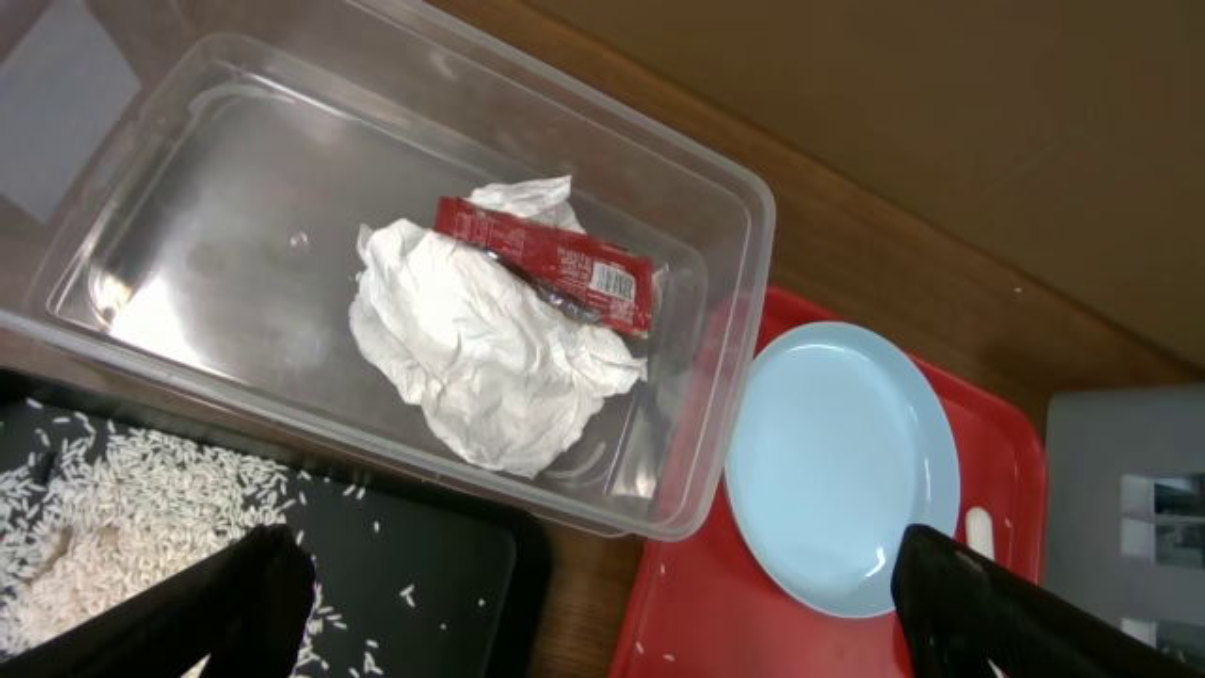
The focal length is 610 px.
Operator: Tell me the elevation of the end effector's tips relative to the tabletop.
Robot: The tips are 0.245 m up.
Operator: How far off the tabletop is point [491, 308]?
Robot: Its height is 0.034 m.
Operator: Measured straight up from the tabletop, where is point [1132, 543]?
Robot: Its height is 0.059 m.
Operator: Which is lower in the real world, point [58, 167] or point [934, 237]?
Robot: It's point [934, 237].
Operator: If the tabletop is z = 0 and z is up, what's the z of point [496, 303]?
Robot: It's 0.034 m up.
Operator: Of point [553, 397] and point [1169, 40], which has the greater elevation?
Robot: It's point [1169, 40].
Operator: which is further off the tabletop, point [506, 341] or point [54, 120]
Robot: Point [54, 120] is higher.
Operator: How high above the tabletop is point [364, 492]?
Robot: Its height is 0.000 m.
